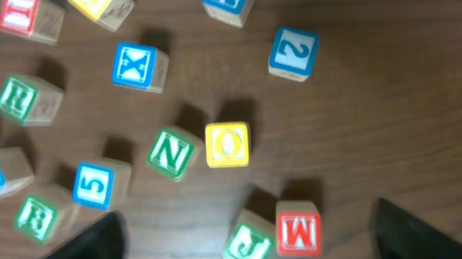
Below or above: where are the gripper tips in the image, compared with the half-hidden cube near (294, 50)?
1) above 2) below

2

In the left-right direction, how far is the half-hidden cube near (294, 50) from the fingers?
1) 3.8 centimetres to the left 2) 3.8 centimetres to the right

2

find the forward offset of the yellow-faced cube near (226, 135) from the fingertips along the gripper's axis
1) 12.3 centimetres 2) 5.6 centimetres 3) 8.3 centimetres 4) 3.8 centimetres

1

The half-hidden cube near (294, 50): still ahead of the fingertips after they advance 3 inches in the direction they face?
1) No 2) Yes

2

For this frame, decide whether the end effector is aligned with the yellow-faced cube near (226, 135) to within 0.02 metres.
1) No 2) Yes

1

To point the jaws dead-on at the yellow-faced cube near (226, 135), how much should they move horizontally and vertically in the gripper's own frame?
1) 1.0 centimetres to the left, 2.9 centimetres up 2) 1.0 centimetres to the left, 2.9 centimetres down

2

